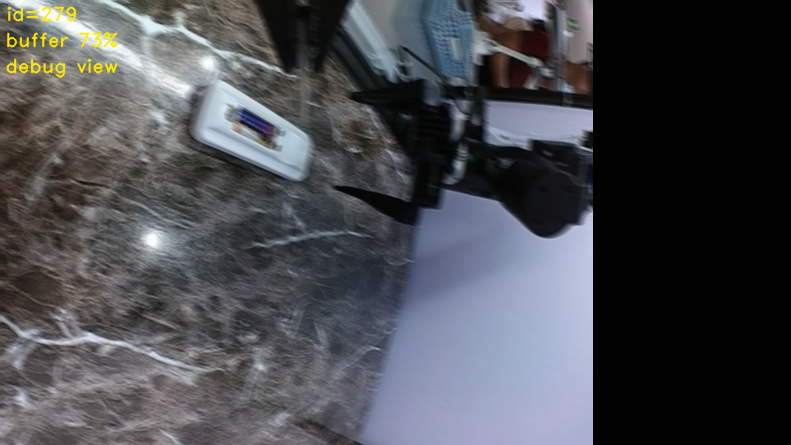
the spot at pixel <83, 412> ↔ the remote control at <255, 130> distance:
26.0 centimeters
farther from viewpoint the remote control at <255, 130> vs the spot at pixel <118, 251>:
the remote control at <255, 130>
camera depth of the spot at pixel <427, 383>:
66.9 centimeters
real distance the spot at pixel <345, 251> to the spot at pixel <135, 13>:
37.3 centimeters
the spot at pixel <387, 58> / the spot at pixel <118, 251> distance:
47.9 centimeters
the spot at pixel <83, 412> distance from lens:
16.4 centimeters
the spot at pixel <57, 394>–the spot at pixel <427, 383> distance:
75.4 centimeters
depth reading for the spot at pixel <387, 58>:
46.5 centimeters
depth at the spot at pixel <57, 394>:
14.8 centimeters
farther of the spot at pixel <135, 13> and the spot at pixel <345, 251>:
the spot at pixel <345, 251>
